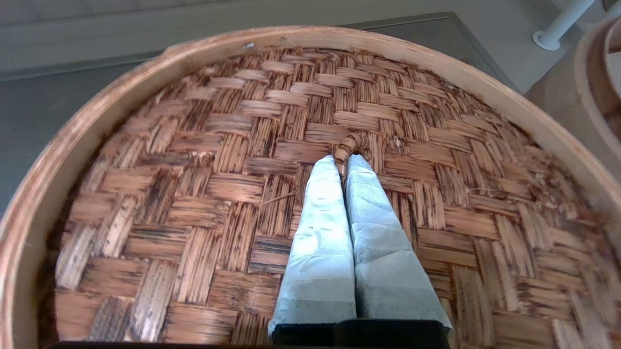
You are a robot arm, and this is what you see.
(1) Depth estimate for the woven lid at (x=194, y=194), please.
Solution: 13.9 cm
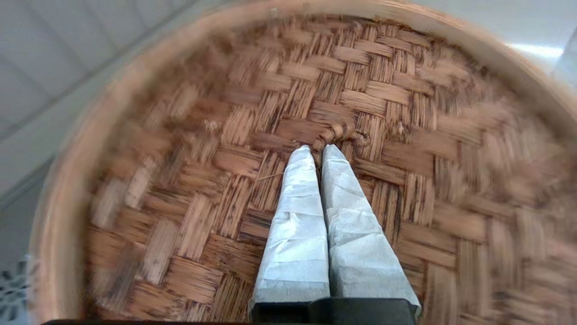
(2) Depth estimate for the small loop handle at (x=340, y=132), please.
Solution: 14.8 cm
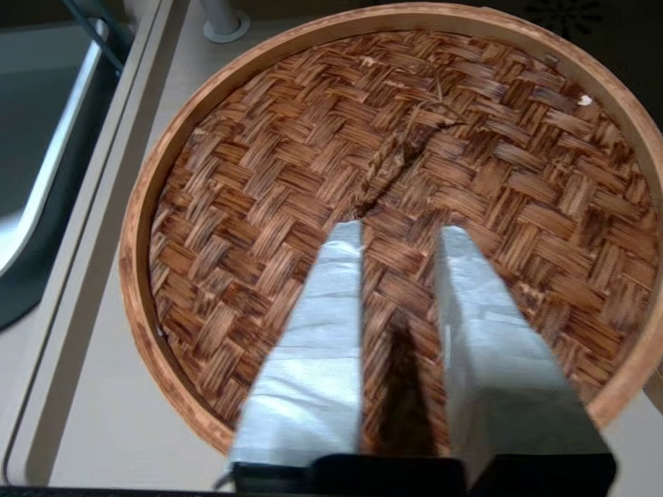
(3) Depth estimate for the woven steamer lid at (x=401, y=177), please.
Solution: 22.3 cm
